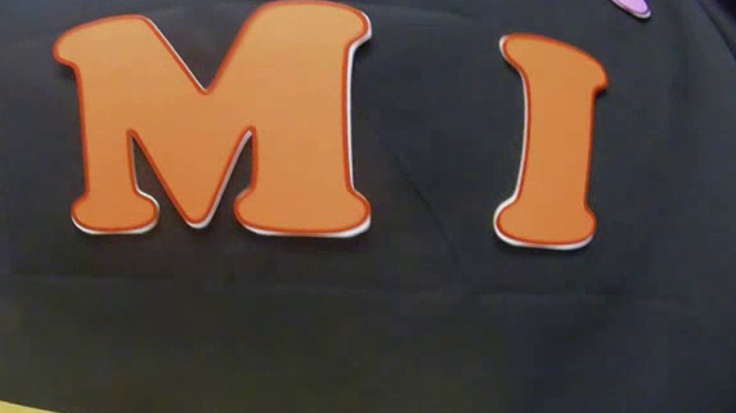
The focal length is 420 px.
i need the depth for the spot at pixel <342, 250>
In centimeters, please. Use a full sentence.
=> The spot at pixel <342, 250> is at a depth of 49.0cm.
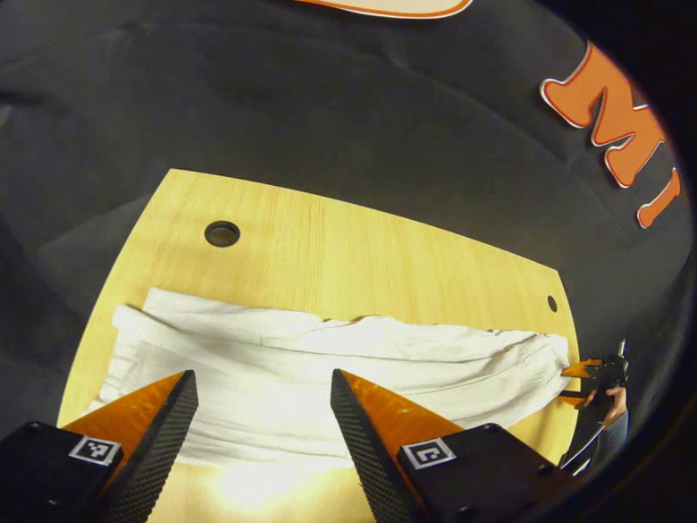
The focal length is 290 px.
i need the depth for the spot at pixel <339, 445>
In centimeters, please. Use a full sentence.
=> The spot at pixel <339, 445> is at a depth of 28.5cm.
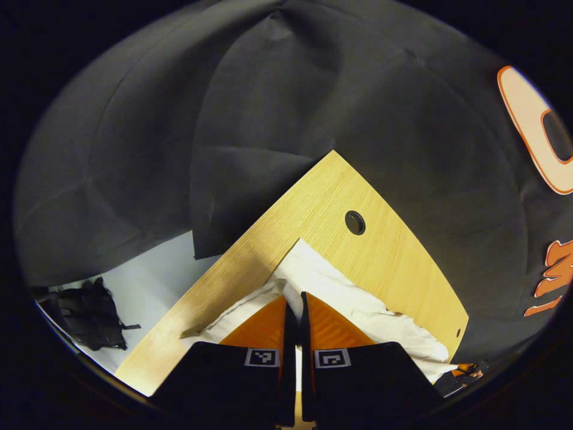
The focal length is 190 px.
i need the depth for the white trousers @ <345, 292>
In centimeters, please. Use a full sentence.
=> The white trousers @ <345, 292> is at a depth of 28.3cm.
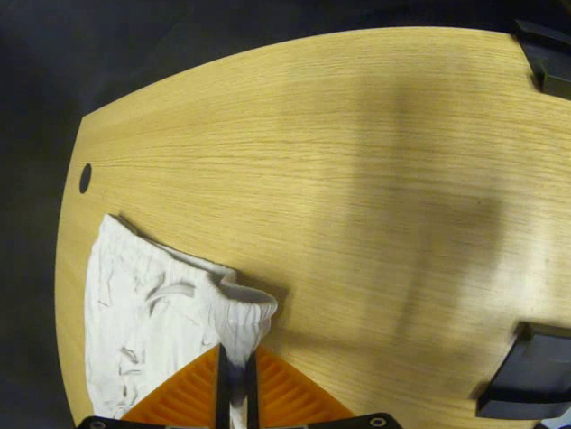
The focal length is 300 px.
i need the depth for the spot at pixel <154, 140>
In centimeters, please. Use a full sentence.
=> The spot at pixel <154, 140> is at a depth of 28.7cm.
